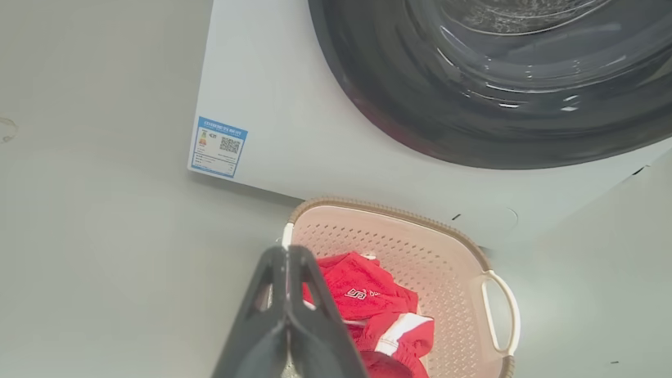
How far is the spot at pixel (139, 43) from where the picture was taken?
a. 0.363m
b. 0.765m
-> b. 0.765m
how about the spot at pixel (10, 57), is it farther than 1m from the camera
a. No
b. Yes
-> a. No
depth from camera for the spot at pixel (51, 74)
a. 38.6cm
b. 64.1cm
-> b. 64.1cm
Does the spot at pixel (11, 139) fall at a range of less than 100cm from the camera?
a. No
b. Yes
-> b. Yes
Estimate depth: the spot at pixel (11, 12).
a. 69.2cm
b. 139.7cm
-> a. 69.2cm
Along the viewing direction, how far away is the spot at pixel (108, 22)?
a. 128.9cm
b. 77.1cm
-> b. 77.1cm
